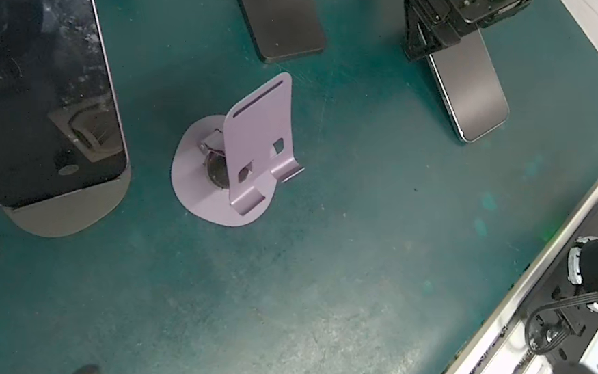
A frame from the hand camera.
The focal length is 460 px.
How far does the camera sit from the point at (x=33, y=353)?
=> 311 millimetres
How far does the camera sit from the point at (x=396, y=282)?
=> 404 millimetres
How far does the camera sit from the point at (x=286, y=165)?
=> 341 millimetres
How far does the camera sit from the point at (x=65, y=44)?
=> 245 millimetres
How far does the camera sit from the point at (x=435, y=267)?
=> 420 millimetres
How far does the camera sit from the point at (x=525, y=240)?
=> 462 millimetres
